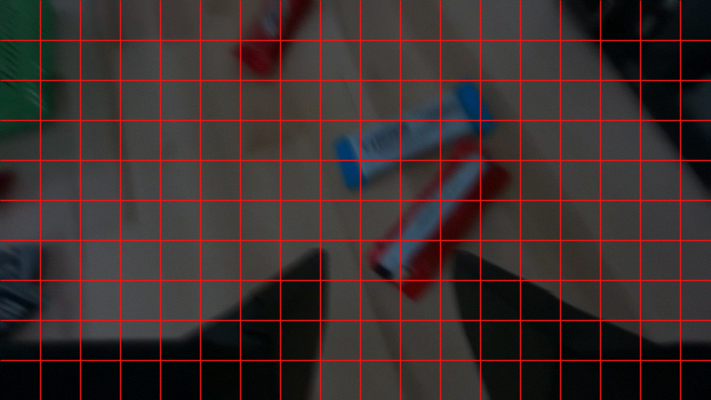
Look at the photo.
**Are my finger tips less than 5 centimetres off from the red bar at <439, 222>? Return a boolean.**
False

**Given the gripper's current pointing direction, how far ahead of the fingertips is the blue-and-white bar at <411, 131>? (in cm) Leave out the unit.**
12.0

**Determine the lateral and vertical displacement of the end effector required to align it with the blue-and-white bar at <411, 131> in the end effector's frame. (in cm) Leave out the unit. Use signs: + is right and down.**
2.1, -2.2

